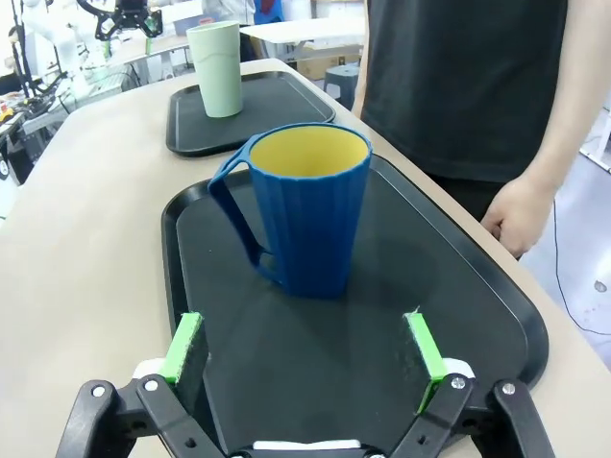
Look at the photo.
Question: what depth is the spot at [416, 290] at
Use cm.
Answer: About 27.4 centimeters.

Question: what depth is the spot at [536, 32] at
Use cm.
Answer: About 28.4 centimeters.

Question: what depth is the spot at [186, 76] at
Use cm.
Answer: About 83.1 centimeters.

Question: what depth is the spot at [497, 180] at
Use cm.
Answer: About 39.6 centimeters.

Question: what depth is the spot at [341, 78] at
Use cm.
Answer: About 231.7 centimeters.

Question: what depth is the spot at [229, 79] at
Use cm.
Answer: About 52.5 centimeters.

